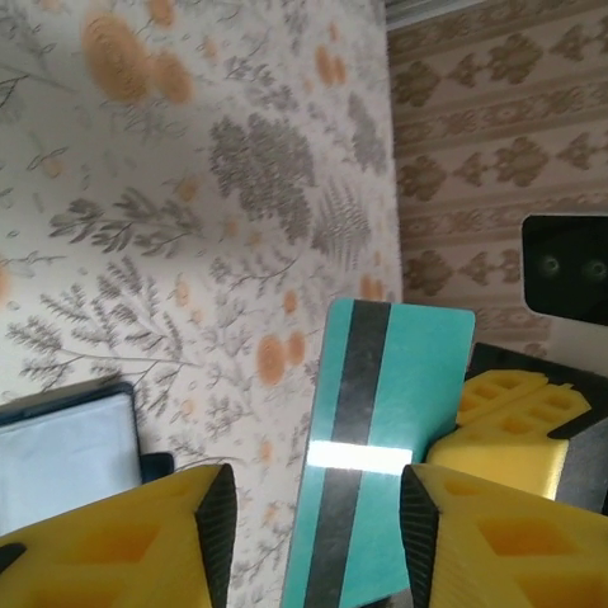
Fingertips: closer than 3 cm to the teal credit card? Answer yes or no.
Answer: No.
